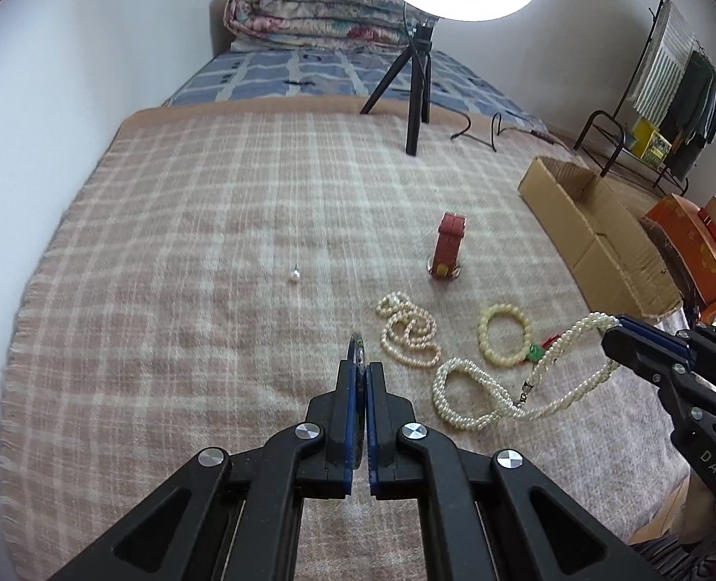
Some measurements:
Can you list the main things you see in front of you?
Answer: Bead necklaces, beaded bracelet, small red item, cardboard box, tripod, plaid cloth, folded bedding
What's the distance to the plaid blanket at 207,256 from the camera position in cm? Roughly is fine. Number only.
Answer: 25
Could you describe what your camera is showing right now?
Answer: Black gripper jaws reach over a plaid-covered surface with pearl-like jewellery on it, while another gripper on the right holds a strand of white beads near an open box.
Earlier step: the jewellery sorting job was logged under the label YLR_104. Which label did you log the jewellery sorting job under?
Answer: I logged it under the label YLR_104.
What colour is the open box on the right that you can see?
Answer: The open box is brown.
